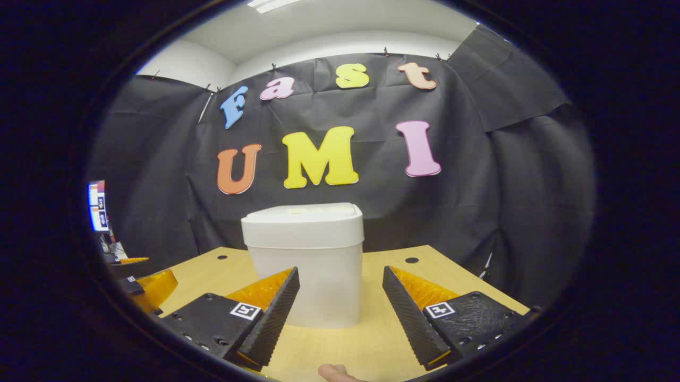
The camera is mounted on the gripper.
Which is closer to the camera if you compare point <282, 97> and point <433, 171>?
Point <433, 171>.
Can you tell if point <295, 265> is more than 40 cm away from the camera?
No.
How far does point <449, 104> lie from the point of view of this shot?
61.8 cm.
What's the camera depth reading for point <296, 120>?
77.0 cm.
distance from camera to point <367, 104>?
73.0 cm.
